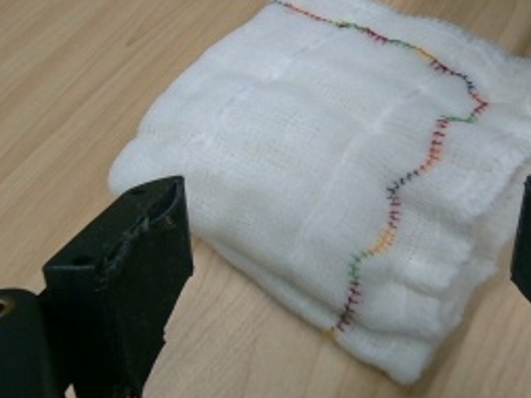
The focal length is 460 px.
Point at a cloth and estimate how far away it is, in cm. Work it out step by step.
Pixel: (353, 128)
Opposite edges: (211, 48), (503, 246)
Size in the image = sqrt((503 - 211)**2 + (246 - 48)**2) = 353 px
Physical size ~ 13.7 cm
Depth = focal length * physical size / size in the image = 460 * 13.7 / 353 = 17.9 cm
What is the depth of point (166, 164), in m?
0.165
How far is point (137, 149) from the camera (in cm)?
17.3
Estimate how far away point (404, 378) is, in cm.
14.3
